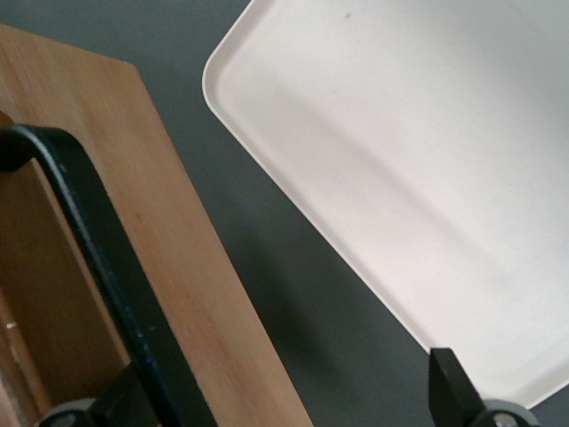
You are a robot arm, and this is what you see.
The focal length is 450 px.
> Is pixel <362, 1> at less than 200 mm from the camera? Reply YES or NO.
NO
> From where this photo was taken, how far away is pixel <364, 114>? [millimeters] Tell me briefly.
It's roughly 355 mm from the lens.
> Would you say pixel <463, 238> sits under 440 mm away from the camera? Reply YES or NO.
YES
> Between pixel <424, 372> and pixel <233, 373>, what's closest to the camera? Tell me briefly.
I'd say pixel <233, 373>.
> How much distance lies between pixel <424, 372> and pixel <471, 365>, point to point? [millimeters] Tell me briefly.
Roughly 39 mm.
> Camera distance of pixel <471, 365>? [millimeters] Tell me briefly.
343 mm from the camera.
